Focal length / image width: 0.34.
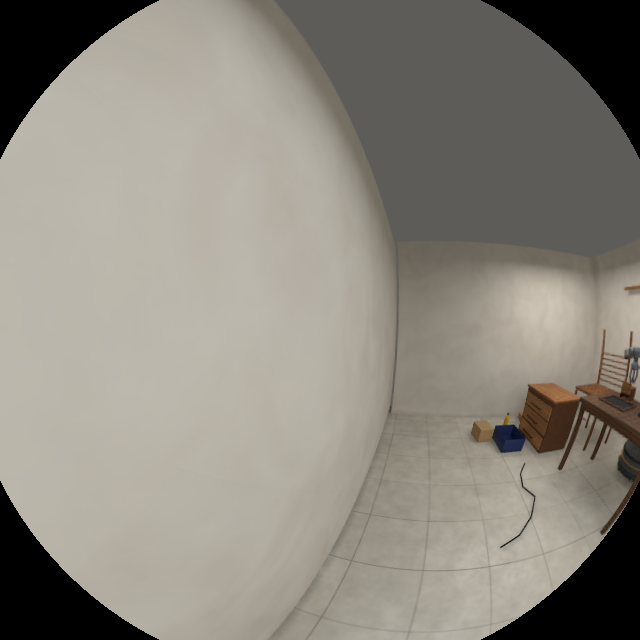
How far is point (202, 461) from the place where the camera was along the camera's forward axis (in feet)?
0.686

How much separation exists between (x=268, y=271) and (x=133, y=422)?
29.0cm

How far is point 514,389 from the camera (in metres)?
2.173

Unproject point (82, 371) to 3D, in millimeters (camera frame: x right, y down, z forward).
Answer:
(-198, 43, 97)

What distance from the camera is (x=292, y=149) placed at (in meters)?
0.376

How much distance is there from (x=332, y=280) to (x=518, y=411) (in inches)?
145.68

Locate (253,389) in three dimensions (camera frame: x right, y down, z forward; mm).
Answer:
(-104, 108, 314)

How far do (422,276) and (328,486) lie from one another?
112.85 inches

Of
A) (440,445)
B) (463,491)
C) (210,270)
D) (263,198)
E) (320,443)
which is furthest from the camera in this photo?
(440,445)

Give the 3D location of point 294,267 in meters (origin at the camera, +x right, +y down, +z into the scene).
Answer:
(-0.051, -0.104, 0.419)

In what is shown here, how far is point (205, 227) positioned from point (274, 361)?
243mm

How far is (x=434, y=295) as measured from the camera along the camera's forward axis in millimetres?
2735

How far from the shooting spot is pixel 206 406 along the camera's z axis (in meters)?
0.229

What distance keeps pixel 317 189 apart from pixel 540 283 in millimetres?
3629

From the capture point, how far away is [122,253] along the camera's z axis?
13.1 centimetres

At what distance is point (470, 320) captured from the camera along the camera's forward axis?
2518 millimetres

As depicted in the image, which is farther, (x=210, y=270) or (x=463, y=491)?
(x=463, y=491)

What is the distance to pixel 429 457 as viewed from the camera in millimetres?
1752

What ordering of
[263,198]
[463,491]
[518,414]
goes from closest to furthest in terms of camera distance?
[263,198], [463,491], [518,414]

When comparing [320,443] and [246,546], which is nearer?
[246,546]

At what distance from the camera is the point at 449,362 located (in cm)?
264.3

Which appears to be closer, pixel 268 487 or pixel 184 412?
pixel 184 412

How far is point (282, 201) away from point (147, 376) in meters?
0.361
